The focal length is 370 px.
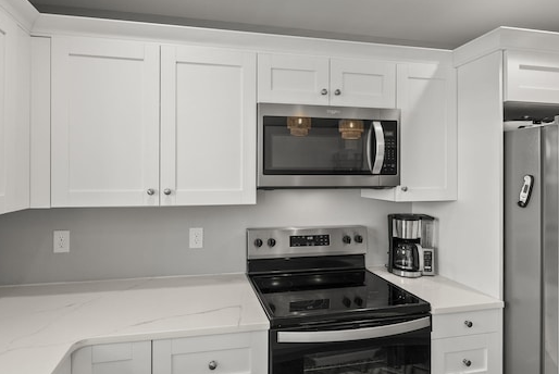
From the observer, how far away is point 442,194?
2.08 meters

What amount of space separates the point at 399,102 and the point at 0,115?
1838mm

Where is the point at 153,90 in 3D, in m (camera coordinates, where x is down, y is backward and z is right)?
(-0.45, -1.66, -0.58)

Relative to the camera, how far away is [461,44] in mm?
2509

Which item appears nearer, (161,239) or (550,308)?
(550,308)

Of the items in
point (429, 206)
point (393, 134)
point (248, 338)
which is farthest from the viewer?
point (429, 206)

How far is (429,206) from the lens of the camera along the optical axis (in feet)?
7.70

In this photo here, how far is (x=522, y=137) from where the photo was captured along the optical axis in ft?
5.79

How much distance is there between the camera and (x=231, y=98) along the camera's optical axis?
177cm

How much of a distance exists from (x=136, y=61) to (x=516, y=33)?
177cm

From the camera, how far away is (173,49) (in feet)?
5.50

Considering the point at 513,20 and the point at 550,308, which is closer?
the point at 550,308

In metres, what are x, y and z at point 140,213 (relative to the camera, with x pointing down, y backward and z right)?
(0.14, -1.98, -0.76)

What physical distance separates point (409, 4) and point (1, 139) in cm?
197

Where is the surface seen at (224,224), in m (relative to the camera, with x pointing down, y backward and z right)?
(0.22, -2.12, -0.32)

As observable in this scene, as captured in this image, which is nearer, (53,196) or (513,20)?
(53,196)

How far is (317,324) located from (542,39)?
1.71 m

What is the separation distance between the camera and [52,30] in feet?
5.05

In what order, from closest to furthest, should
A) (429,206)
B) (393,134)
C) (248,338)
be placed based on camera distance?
(248,338) → (393,134) → (429,206)

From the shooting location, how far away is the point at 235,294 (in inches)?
72.1

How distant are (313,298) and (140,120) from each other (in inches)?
46.7

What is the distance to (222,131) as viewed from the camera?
5.80 ft

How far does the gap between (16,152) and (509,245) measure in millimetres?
2241
